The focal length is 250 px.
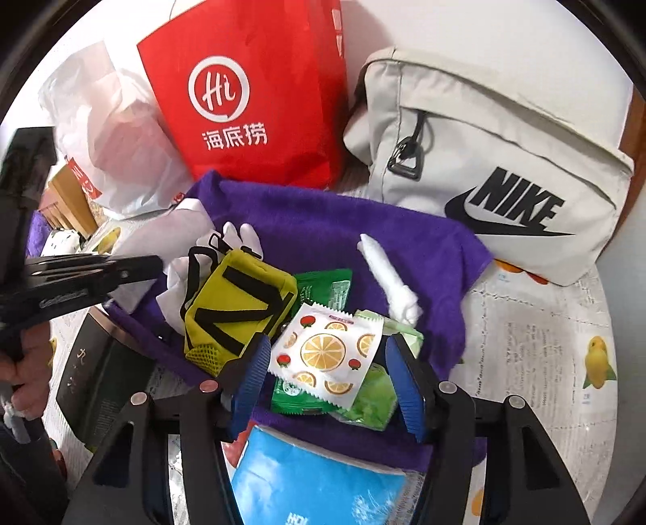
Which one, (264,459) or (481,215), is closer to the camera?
(264,459)

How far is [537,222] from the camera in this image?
6.47 inches

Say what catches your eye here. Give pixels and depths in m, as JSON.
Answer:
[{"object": "fruit-print packet", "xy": [327, 359], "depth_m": 0.149}]

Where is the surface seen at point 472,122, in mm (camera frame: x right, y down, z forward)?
(119, -125, 151)

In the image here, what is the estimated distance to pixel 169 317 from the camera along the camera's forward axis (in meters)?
0.19

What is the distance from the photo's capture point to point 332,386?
137 millimetres

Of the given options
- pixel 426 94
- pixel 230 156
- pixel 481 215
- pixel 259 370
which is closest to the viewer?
pixel 259 370

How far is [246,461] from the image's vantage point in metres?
0.10

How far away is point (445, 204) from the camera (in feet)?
0.68

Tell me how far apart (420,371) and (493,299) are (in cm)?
17.1

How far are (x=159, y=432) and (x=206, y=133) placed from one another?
314 millimetres

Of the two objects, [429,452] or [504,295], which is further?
[504,295]

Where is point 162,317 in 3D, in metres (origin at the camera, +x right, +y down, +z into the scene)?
(-0.173, 0.044, 0.215)

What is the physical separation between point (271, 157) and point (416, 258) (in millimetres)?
197

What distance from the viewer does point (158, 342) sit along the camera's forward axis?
0.17m

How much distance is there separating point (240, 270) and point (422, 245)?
6.50 inches

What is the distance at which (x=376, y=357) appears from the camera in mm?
157

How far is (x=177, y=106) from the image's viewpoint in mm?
215
